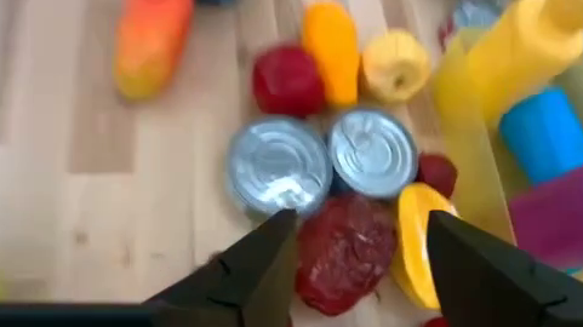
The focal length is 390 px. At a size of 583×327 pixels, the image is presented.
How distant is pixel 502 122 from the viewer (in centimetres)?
37.8

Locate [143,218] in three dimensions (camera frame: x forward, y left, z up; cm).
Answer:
(31.3, 11.2, -4.2)

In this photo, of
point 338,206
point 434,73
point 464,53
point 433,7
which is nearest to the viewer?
point 338,206

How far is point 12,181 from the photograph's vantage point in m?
0.302

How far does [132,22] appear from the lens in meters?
0.316

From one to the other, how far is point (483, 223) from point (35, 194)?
35.3 cm

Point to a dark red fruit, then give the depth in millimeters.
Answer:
(343,247), 272 millimeters

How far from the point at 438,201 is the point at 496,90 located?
0.437ft

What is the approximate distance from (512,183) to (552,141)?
0.065m

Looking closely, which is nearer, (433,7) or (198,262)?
(198,262)

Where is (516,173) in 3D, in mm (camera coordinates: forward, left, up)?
(389, -233, -11)

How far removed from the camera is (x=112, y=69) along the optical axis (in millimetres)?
353

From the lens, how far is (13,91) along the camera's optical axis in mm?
326

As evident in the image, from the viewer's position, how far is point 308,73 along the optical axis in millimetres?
332

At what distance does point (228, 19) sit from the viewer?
402mm

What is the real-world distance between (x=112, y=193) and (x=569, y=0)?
37.8 centimetres

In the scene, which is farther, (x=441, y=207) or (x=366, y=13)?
(x=366, y=13)

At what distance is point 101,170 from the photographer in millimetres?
319
